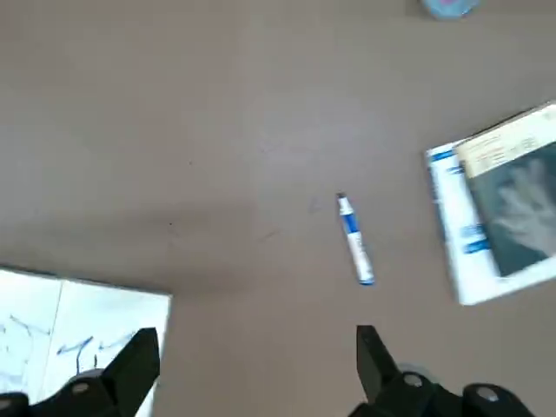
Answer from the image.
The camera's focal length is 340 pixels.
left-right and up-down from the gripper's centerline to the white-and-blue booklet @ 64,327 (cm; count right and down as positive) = -27.7, 13.4
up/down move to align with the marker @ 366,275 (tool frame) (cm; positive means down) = 7.7
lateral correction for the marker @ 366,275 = right
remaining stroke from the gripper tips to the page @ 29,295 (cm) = 26.6
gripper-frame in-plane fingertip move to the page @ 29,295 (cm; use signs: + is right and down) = -31.4, 8.8
